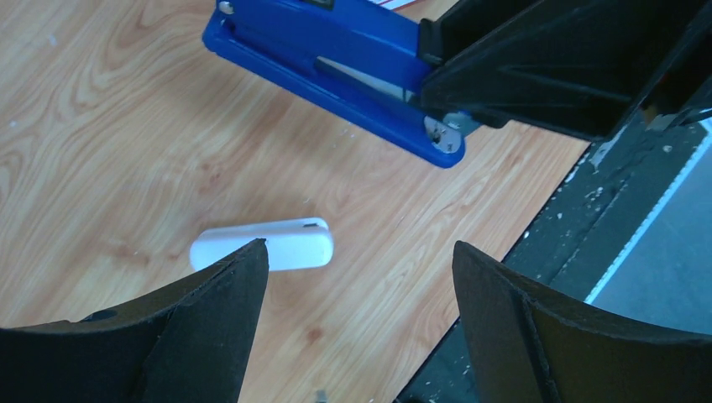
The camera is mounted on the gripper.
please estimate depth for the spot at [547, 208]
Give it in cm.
37.9 centimeters
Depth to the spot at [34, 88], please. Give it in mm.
251 millimeters
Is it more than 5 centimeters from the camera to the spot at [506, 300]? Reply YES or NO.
YES
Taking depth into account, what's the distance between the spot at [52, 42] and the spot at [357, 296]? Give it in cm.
30.4 centimeters
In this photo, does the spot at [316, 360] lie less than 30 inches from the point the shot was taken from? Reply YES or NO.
YES
